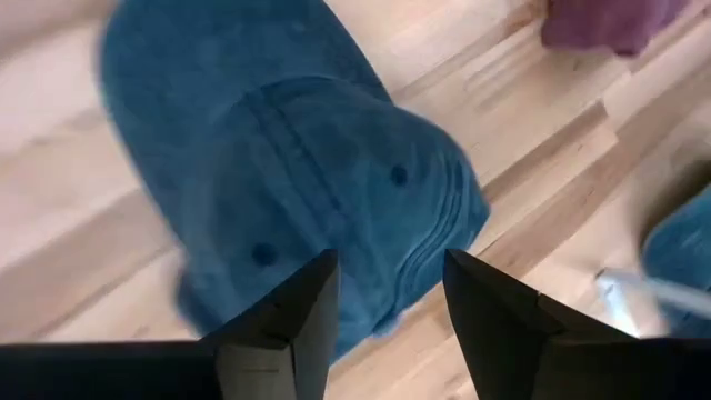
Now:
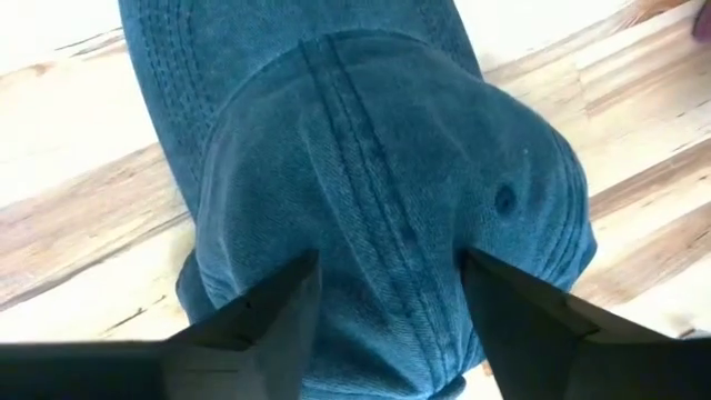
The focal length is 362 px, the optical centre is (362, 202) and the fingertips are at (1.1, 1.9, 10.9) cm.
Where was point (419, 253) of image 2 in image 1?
[344, 215]
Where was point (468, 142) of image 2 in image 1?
[369, 142]
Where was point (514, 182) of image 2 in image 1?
[405, 163]
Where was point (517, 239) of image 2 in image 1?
[414, 200]
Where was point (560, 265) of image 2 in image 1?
[451, 217]
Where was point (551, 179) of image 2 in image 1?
[432, 161]
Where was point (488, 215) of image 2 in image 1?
[388, 185]
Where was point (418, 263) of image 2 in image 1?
[345, 223]
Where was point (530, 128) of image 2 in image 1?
[416, 128]
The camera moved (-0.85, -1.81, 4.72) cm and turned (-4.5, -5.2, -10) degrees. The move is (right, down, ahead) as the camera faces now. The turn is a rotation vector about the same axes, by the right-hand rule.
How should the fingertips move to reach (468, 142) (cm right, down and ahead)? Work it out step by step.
Same point in image 1: (369, 142)
Lens distortion: small
Corrected for the turn = (369, 142) rotated by (4.5, 5.2, 10) degrees = (415, 117)
Disparity in x = 415 - 468 = -53 px
Pixels from centre = 415 - 362 = 53 px
Depth = (focal length × move right - pixels from centre × move ahead) / disparity = (362 × (-0.85) - 53 × 4.72) / (-53) = (-307.7 - 250.16) / (-53) = -557.86 / (-53) = 10.5 cm
Right of the camera = (x - centre x) × depth / focal length = (468 - 362) × 10.5 / 362 = 3.1 cm
Down from the camera = (y - centre y) × depth / focal length = (142 - 202) × 10.5 / 362 = -1.7 cm
Offset = (right, down, depth) - fingertips = (3.1, -1.7, 10.5) - (1.1, 1.9, 10.9) = (2.0, -3.6, -0.4) cm
Between the fingers? no
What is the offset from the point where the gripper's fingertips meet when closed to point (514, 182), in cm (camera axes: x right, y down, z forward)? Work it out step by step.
Same point in image 1: (405, 163)
Lens distortion: small
Corrected for the turn = (405, 163) rotated by (4.5, 5.2, 10) degrees = (448, 144)
Disparity in x = 448 - 514 = -66 px
Pixels from centre = 448 - 362 = 86 px
Depth = (focal length × move right - pixels from centre × move ahead) / disparity = (362 × (-0.85) - 86 × 4.72) / (-66) = (-307.7 - 405.92) / (-66) = -713.62 / (-66) = 10.8 cm
Right of the camera = (x - centre x) × depth / focal length = (514 - 362) × 10.8 / 362 = 4.5 cm
Down from the camera = (y - centre y) × depth / focal length = (182 - 202) × 10.8 / 362 = -0.6 cm
Offset = (right, down, depth) - fingertips = (4.5, -0.6, 10.8) - (1.1, 1.9, 10.9) = (3.4, -2.5, -0.1) cm
Between the fingers? no
